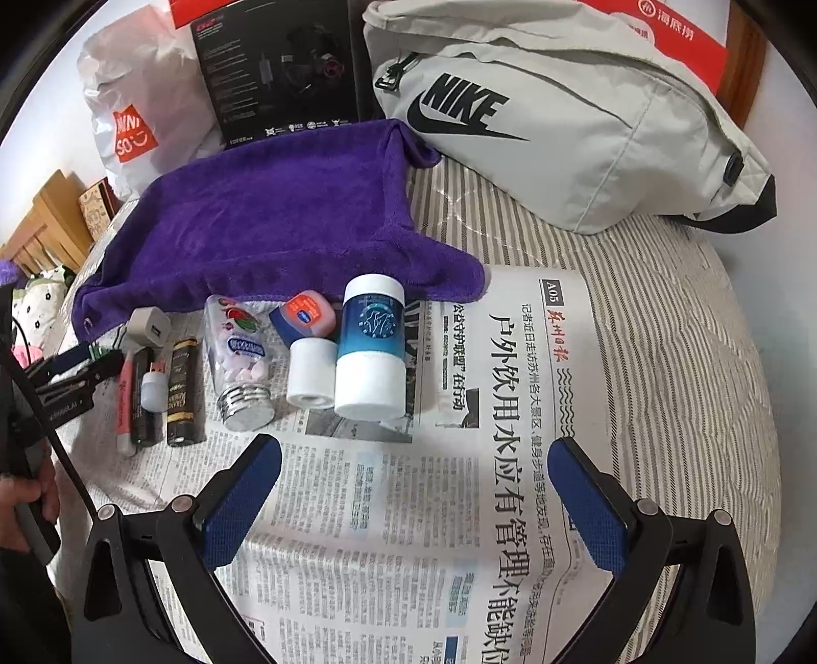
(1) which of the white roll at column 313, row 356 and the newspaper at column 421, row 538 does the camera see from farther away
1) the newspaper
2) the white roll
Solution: 2) the white roll
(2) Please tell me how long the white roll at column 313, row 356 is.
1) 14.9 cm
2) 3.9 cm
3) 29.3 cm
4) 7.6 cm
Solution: 2) 3.9 cm
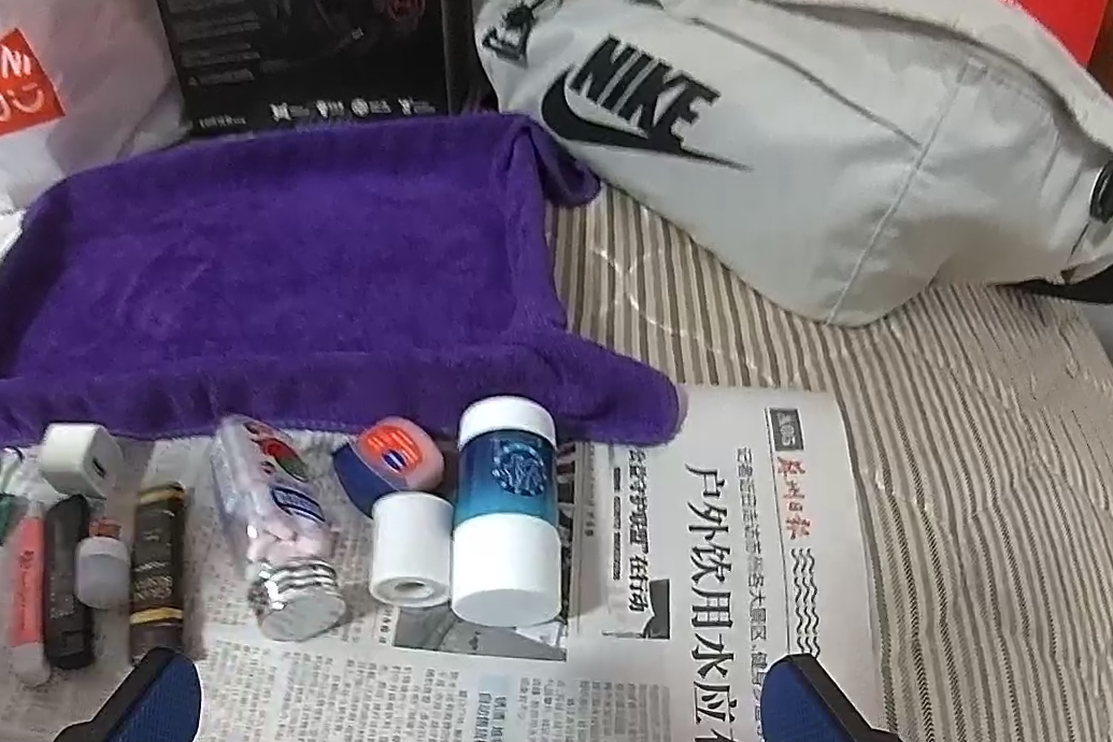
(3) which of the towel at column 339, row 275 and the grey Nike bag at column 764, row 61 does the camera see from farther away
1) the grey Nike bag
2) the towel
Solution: 2) the towel
